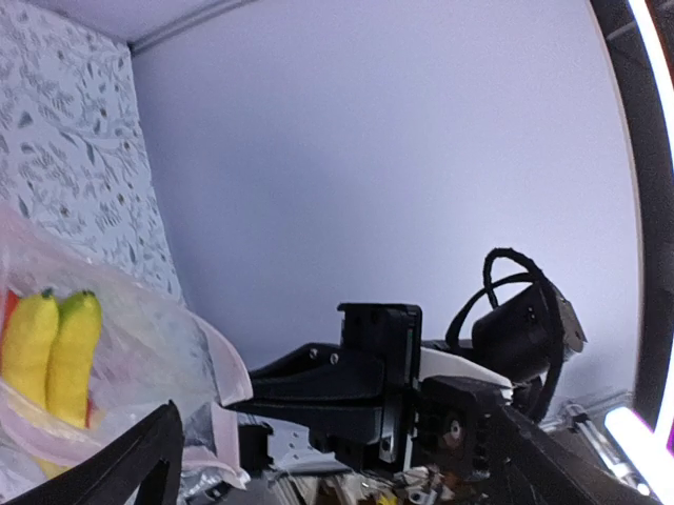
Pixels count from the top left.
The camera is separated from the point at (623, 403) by 61.2 cm.
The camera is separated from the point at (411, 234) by 63.6 cm.
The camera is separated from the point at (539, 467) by 6.3 cm.
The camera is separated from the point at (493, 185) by 60.3 cm.
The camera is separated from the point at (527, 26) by 53.1 cm.
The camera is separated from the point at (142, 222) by 54.8 cm.
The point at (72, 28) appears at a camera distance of 39.6 cm.
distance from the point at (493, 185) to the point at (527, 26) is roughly 33.0 cm
